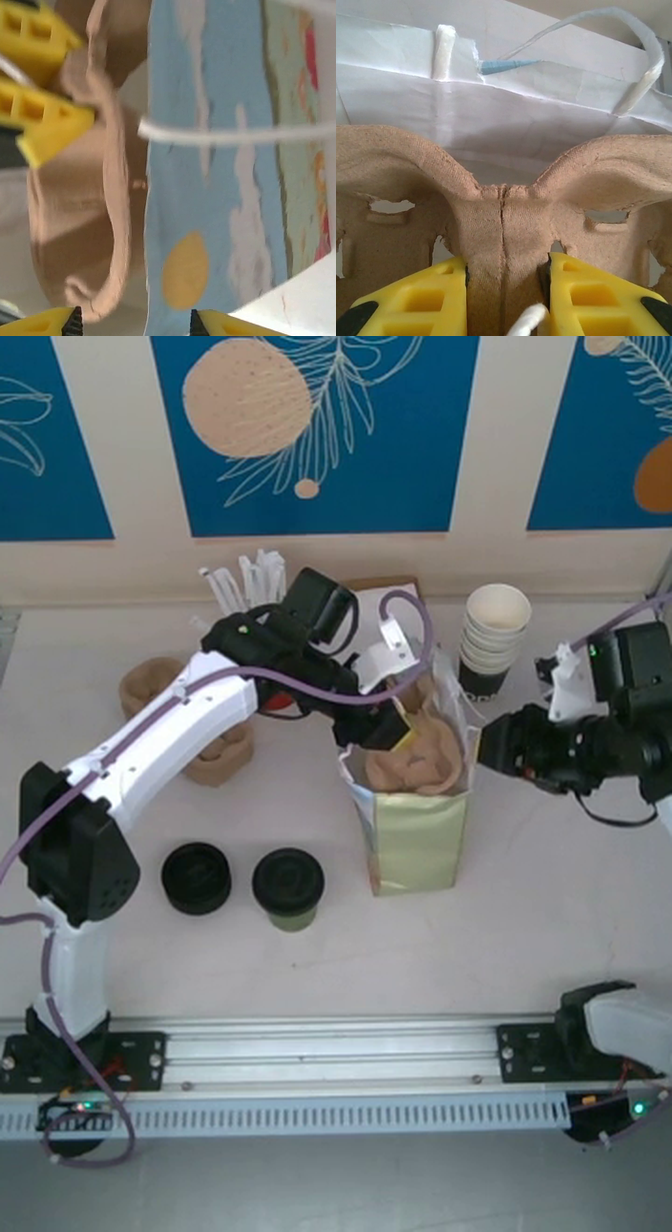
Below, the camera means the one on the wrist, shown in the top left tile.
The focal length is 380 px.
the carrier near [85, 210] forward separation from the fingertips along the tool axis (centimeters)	11
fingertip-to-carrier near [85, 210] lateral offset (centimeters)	left: 3
